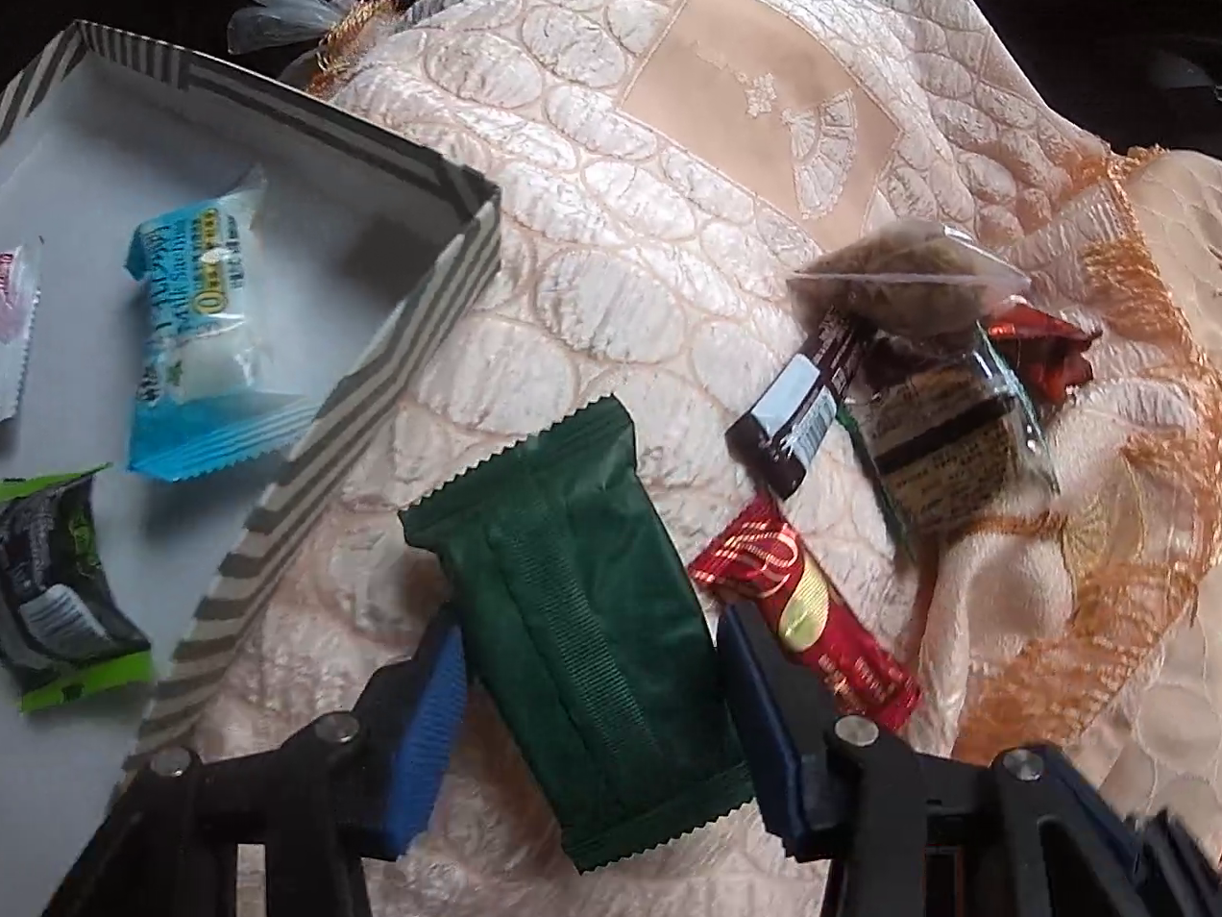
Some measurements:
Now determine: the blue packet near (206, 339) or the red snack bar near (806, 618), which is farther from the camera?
the red snack bar

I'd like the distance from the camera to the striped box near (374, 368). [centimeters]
~11.0 cm

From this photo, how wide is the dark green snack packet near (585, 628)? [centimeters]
~4.6 cm

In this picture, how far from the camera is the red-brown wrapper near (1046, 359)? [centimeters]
~16.9 cm

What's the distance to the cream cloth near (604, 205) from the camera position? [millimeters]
~172 mm

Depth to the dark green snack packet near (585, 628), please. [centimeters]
~11.1 cm

